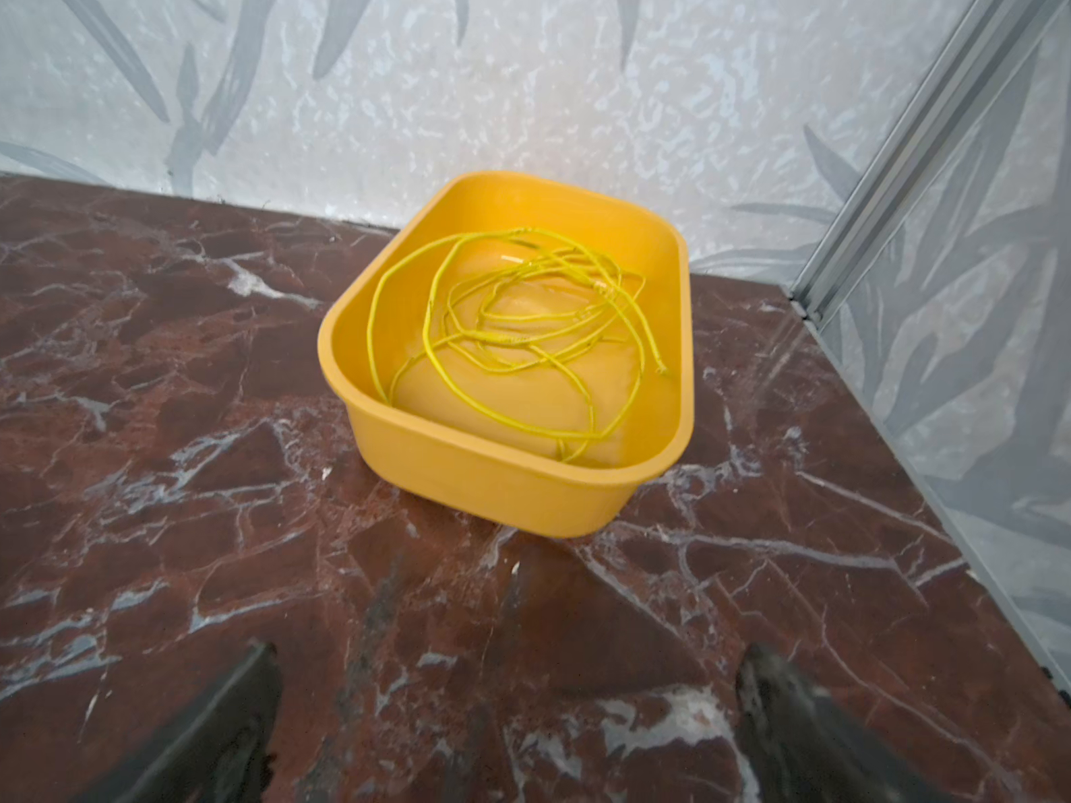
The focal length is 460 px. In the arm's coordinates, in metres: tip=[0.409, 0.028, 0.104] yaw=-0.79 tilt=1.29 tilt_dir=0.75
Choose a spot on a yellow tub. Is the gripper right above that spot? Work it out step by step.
Yellow tub: at (489, 486)
Spot straight below the gripper: (463, 767)
Gap right in the image: about 0.003 m
Gap up in the image: about 0.081 m
Image right, in the arm's axes = (cos(yaw), sin(yaw)) = (cos(-0.79), sin(-0.79)) = (0.704, -0.710)
Image up, in the arm's axes = (-sin(yaw), cos(yaw)) = (0.710, 0.704)
Move = gap right * image right + gap up * image up = 0.003 * (0.704, -0.710) + 0.081 * (0.710, 0.704) = (0.060, 0.055) m
Target = tip + move = (0.409, 0.028) + (0.060, 0.055) = (0.469, 0.083) m
Distance to move = sqrt(0.060^2 + 0.055^2) = 0.081 m
Lined up (within 0.02 m)? 0.081 >= 0.02, so no
